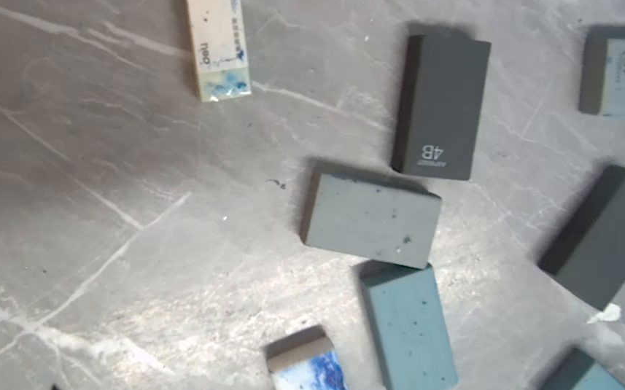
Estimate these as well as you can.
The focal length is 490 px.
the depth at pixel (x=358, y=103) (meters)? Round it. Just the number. 0.18
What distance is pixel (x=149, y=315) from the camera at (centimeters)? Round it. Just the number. 17
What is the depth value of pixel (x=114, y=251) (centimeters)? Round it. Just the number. 17
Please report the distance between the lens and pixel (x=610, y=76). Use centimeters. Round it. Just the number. 19
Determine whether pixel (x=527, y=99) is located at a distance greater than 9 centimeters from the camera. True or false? true
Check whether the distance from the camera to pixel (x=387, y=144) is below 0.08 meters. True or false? false
